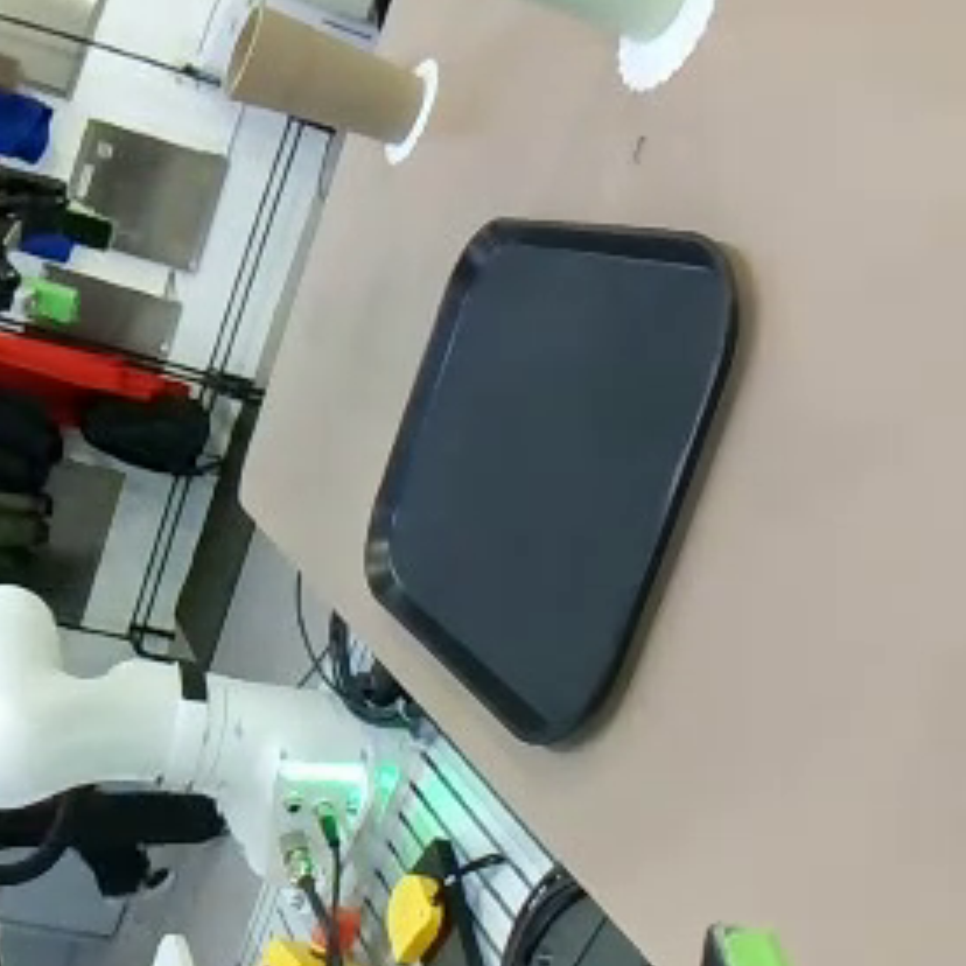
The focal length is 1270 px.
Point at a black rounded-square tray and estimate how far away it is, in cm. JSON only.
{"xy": [551, 453], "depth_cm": 68.7}
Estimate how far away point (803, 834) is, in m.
0.446
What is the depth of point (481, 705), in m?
0.693
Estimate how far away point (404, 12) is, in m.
1.104
